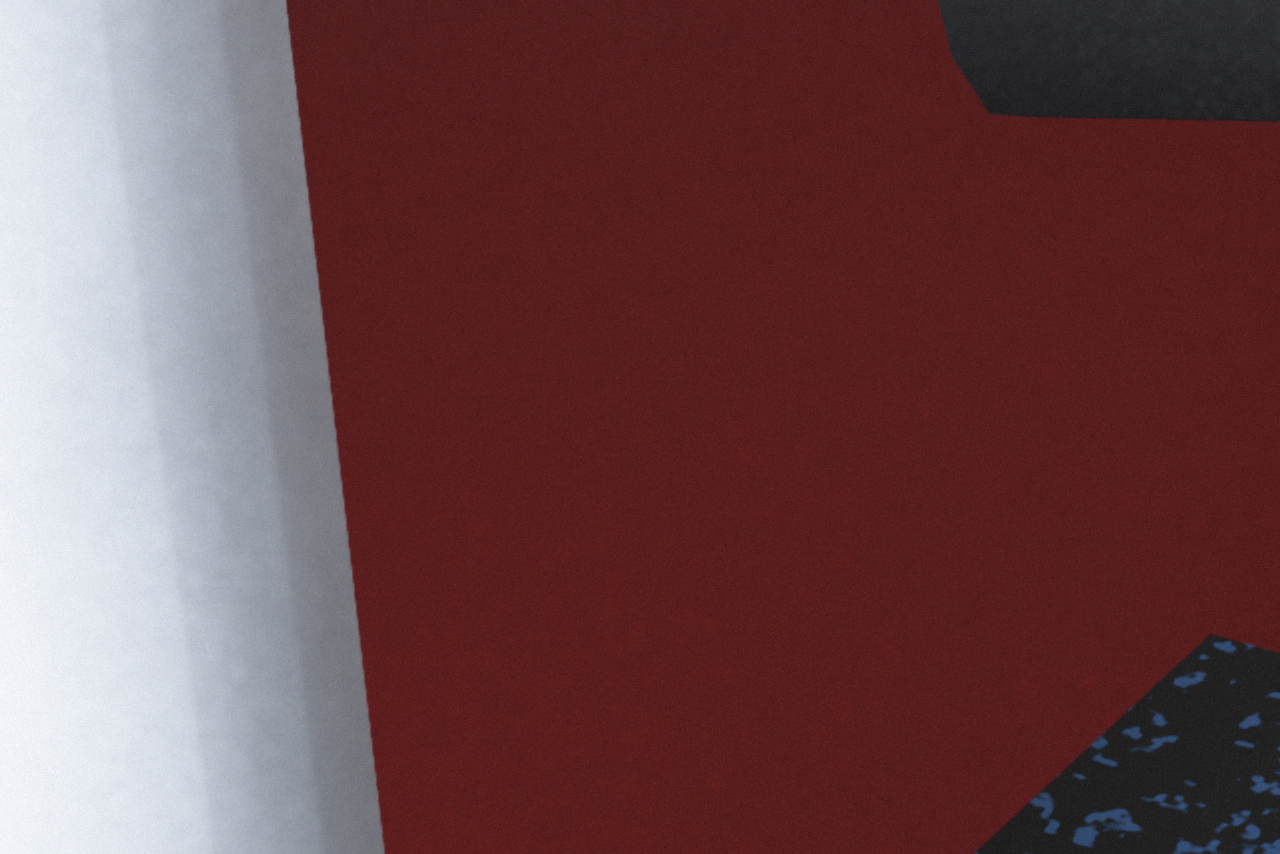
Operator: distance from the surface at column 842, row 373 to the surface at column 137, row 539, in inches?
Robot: roughly 88.0 in
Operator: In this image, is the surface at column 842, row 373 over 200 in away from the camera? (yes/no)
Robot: no
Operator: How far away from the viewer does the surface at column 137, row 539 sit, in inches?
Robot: roughly 14.8 in
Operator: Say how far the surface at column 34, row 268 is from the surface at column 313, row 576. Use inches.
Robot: roughly 2.5 in
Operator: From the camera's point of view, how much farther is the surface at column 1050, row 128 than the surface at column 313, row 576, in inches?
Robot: roughly 102.5 in
